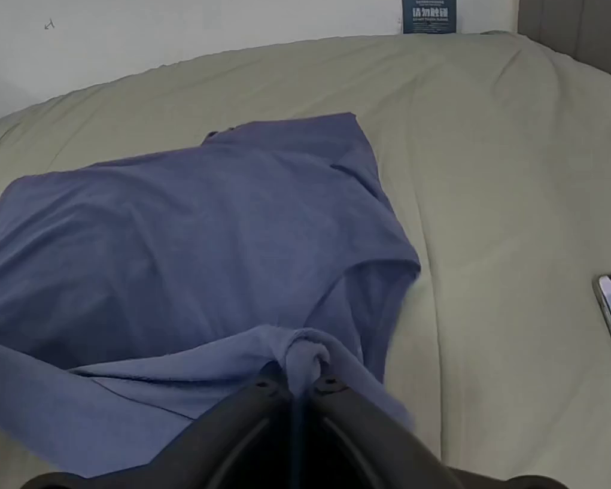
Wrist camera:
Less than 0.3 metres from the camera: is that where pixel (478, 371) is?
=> Yes.
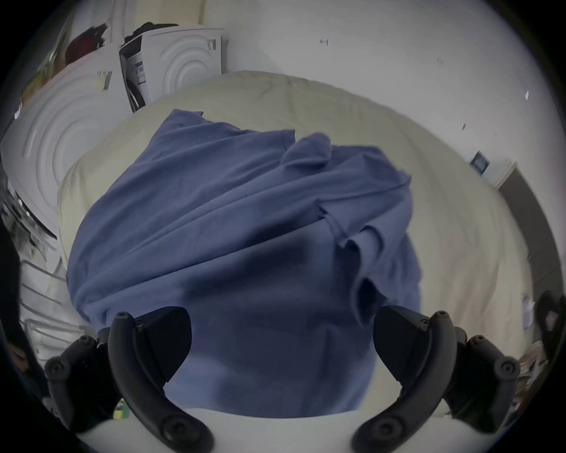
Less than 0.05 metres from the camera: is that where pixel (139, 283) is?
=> No.
